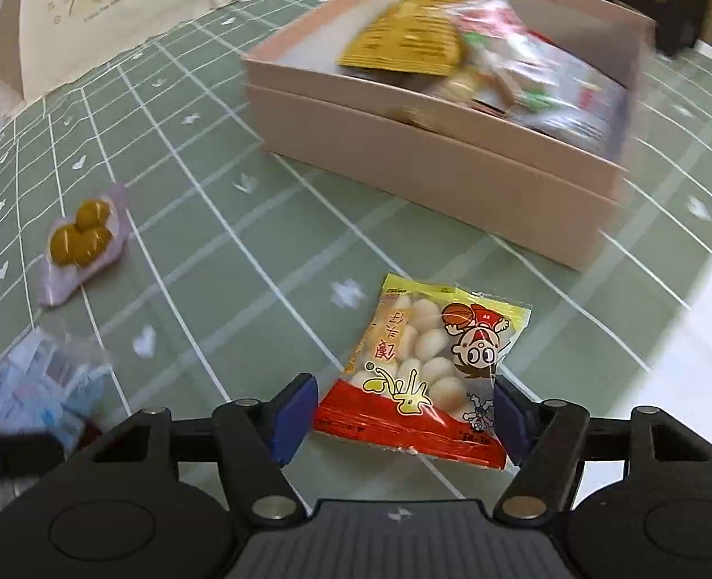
1. camera to pixel (678, 152) distance pls
0.220 m
2. In this picture, how far from the camera is pixel (179, 62)?
0.348 m
3. In this picture, how far from the camera is pixel (51, 209)?
0.270 m
4. Which of these is closer to the viewer: pixel (284, 272) or pixel (263, 173)?
pixel (284, 272)
5. I'd like to know which is nearer the camera: pixel (458, 445) or pixel (91, 459).
pixel (91, 459)
